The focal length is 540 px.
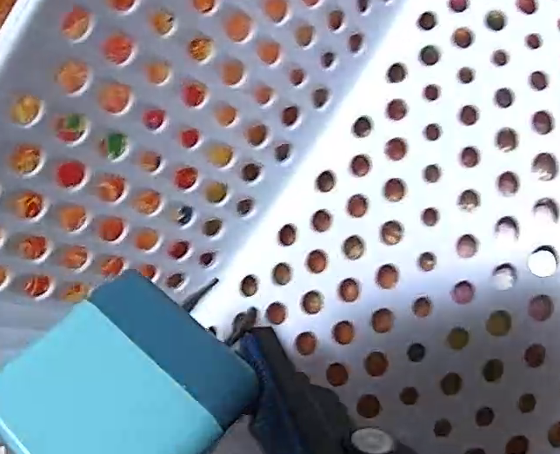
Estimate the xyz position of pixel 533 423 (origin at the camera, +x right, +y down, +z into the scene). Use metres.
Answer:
(0.085, 0.061, 0.148)

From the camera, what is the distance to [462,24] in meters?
0.176

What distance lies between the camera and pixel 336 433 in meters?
0.086

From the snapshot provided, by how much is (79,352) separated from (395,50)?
14.9 cm

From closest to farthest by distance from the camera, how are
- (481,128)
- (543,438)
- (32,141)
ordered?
1. (32,141)
2. (543,438)
3. (481,128)

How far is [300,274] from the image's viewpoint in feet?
0.625

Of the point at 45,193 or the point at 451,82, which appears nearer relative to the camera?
the point at 45,193

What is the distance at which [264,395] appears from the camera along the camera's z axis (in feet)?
0.335

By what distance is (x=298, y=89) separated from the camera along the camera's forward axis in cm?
17.4

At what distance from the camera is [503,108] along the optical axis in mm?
168

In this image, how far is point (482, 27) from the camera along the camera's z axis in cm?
17.3

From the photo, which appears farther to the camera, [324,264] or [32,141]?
[324,264]

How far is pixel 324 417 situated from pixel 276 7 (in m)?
0.113

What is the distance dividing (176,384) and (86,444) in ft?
0.069

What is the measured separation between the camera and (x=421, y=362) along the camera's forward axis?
6.60 inches

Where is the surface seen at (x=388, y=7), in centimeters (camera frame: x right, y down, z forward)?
(4.4, -7.9, 18.3)

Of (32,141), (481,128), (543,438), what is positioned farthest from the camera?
(481,128)

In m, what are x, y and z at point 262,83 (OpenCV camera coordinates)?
(-0.004, -0.044, 0.162)

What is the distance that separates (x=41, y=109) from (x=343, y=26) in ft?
0.356

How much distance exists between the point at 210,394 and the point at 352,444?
3.2 cm

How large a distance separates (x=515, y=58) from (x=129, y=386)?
0.525ft

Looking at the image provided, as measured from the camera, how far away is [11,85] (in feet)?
0.338
